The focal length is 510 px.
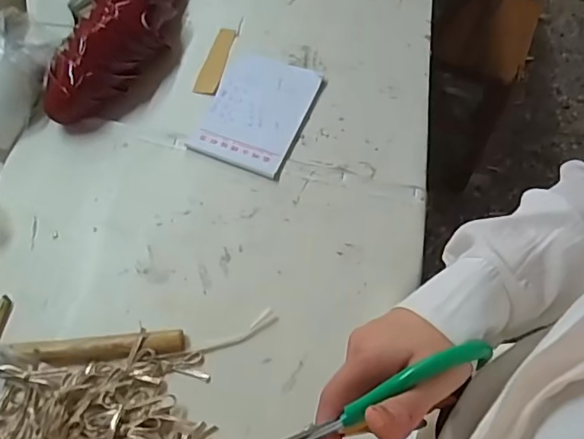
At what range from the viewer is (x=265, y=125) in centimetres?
79.9

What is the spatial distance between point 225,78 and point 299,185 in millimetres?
246

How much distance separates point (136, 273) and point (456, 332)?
1.566 ft

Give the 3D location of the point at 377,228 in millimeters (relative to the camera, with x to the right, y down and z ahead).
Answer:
(121, 13, 722)

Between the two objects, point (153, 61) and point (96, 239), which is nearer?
point (96, 239)

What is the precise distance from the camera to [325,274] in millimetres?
683

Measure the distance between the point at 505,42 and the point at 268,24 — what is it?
0.750 metres

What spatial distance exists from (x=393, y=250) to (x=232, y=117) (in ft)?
1.087

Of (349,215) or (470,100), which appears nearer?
(349,215)

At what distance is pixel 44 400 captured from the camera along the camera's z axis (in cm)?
58.0

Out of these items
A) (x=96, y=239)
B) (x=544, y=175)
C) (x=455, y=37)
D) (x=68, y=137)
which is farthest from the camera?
(x=544, y=175)

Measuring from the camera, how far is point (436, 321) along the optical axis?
31.0 cm

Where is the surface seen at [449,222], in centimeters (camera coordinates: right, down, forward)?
(47.5, 0.9, 154.4)

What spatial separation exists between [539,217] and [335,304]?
355 mm

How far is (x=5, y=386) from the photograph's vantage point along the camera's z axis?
0.595m

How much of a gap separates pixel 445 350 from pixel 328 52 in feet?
2.261

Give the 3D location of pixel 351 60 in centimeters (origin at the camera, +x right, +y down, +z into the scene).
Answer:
(10.2, -27.0, 87.6)

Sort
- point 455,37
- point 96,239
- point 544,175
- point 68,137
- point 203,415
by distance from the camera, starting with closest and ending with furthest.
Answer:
point 203,415, point 96,239, point 68,137, point 455,37, point 544,175

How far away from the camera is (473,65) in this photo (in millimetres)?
1357

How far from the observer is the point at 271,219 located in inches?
28.25

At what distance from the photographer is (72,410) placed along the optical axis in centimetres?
55.7

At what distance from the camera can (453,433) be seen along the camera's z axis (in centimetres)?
32.5

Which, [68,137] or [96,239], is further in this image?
[68,137]
